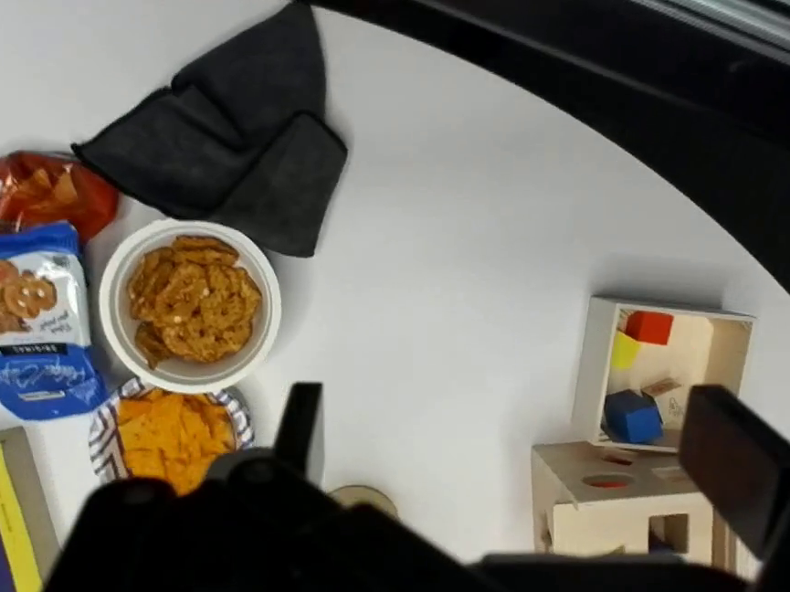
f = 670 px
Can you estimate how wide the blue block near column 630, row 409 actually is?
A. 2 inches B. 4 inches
A
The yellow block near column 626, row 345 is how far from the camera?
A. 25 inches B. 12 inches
A
